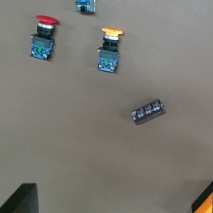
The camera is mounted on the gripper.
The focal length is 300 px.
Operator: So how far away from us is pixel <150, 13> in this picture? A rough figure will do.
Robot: 54 cm
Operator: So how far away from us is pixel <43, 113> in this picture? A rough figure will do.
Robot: 63 cm
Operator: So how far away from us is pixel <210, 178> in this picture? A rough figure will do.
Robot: 61 cm
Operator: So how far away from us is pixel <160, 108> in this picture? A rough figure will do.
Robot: 57 cm
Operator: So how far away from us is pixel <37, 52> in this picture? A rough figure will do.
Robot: 57 cm
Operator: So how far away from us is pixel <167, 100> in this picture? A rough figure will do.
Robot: 58 cm
